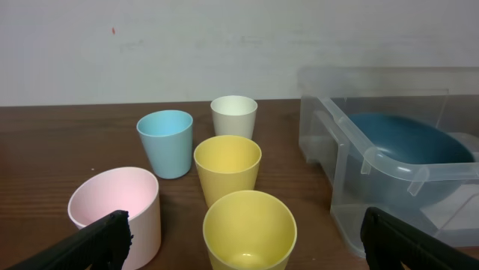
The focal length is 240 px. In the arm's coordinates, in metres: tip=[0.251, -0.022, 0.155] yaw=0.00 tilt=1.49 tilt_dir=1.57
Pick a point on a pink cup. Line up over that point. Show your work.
Pink cup: at (122, 188)
Where the gripper would land: below the picture
Error right in the picture ≈ -0.123 m
Error up in the picture ≈ 0.128 m
Picture right, in the arm's axes = (cos(yaw), sin(yaw)) = (cos(0.00), sin(0.00)) = (1.000, 0.000)
Picture up, in the arm's axes = (-sin(yaw), cos(yaw)) = (0.000, 1.000)
Move = error right × picture right + error up × picture up = -0.123 × (1.000, 0.000) + 0.128 × (0.000, 1.000) = (-0.123, 0.128) m
Target = tip + move = (0.251, -0.022) + (-0.123, 0.128) = (0.128, 0.106) m
Length of the move = √((-0.123)² + 0.128²) = 0.178 m
Lined up to begin with (within 0.02 m)? 0.178 ≥ 0.02, so no
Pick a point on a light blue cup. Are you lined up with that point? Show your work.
Light blue cup: at (165, 127)
Where the gripper would land: below the picture
Error right in the picture ≈ -0.110 m
Error up in the picture ≈ 0.254 m
Picture right, in the arm's axes = (cos(yaw), sin(yaw)) = (cos(0.00), sin(0.00)) = (1.000, 0.000)
Picture up, in the arm's axes = (-sin(yaw), cos(yaw)) = (0.000, 1.000)
Move = error right × picture right + error up × picture up = -0.110 × (1.000, 0.000) + 0.254 × (0.000, 1.000) = (-0.110, 0.254) m
Target = tip + move = (0.251, -0.022) + (-0.110, 0.254) = (0.141, 0.232) m
Length of the move = √((-0.110)² + 0.254²) = 0.277 m
Lined up (within 0.02 m)? 0.277 ≥ 0.02, so no
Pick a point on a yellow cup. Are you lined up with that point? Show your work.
Yellow cup: at (227, 154)
Where the gripper would land: below the picture
Error right in the picture ≈ -0.014 m
Error up in the picture ≈ 0.196 m
Picture right, in the arm's axes = (cos(yaw), sin(yaw)) = (cos(0.00), sin(0.00)) = (1.000, 0.000)
Picture up, in the arm's axes = (-sin(yaw), cos(yaw)) = (0.000, 1.000)
Move = error right × picture right + error up × picture up = -0.014 × (1.000, 0.000) + 0.196 × (0.000, 1.000) = (-0.014, 0.196) m
Target = tip + move = (0.251, -0.022) + (-0.014, 0.196) = (0.237, 0.174) m
Length of the move = √((-0.014)² + 0.196²) = 0.196 m
Lined up (within 0.02 m)? 0.196 ≥ 0.02, so no
